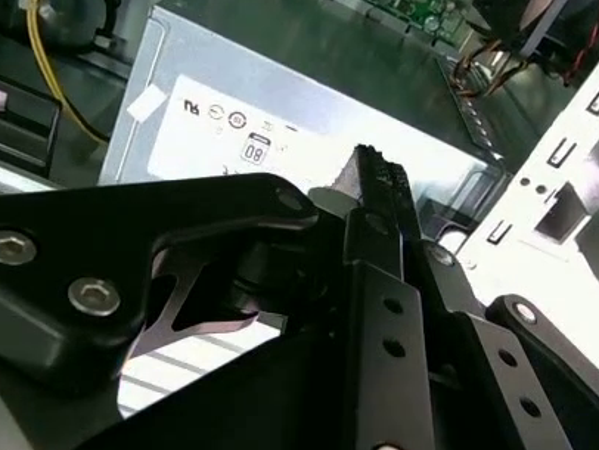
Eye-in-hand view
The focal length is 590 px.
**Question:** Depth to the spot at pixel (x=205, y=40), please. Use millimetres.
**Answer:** 203 mm.

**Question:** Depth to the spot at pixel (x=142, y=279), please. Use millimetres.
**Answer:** 82 mm.

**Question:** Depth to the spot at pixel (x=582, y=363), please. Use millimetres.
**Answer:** 104 mm.

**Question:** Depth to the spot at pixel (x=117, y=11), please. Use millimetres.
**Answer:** 349 mm.

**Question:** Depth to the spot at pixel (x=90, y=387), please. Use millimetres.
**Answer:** 75 mm.

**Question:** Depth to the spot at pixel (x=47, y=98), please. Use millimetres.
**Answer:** 229 mm.

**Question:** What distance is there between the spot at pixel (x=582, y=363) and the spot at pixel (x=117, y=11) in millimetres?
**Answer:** 330 mm.

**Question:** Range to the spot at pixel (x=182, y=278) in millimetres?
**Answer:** 101 mm.

